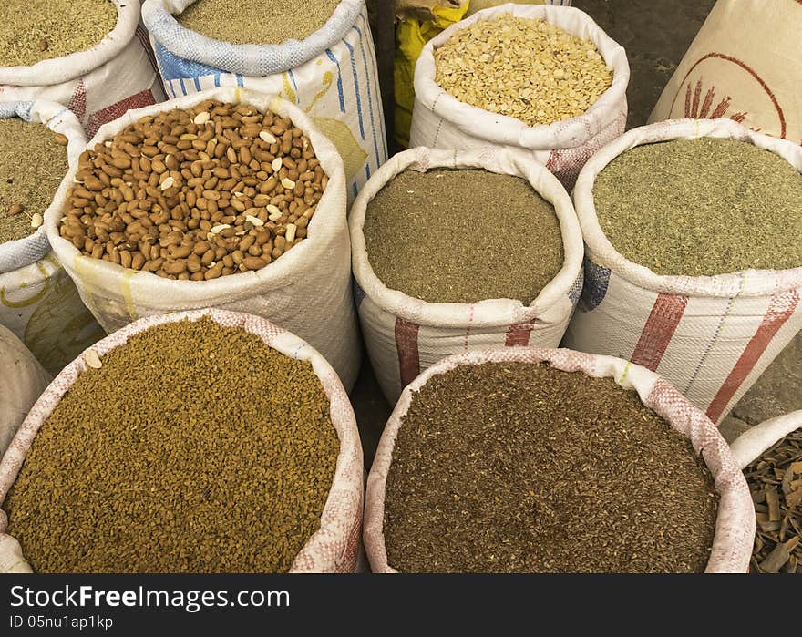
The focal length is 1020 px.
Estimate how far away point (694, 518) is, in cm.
100.8
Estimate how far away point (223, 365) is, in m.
1.06
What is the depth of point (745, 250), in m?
1.21
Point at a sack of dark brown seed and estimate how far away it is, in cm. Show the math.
Location: (553, 471)
Endpoints: (375, 460), (747, 488)
Size in the image = √((747 - 375)² + (488 - 460)²) = 373 px
Physical size ≈ 37.6 cm
Distance = focal length · physical size / size in the image = 1020 · 37.6 / 373 = 102.8 cm
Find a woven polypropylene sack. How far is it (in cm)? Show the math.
Location: (651, 396)
Endpoints: (385, 429), (738, 467)
Size in the image = √((738 - 385)² + (467 - 429)²) = 355 px
Physical size ≈ 36.3 cm
Distance = focal length · physical size / size in the image = 1020 · 36.3 / 355 = 104.3 cm
